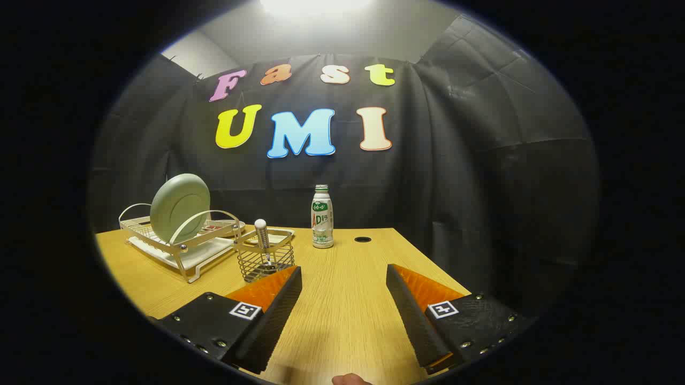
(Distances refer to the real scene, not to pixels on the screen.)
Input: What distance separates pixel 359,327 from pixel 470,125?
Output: Around 34.1in.
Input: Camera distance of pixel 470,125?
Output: The camera is 22.3in from pixel 470,125.
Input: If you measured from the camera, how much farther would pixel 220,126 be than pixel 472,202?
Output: Around 6.6in, I think.
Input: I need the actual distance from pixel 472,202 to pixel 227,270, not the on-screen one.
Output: It comes to 33.4in.
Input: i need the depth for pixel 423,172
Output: It's about 32.2in away.
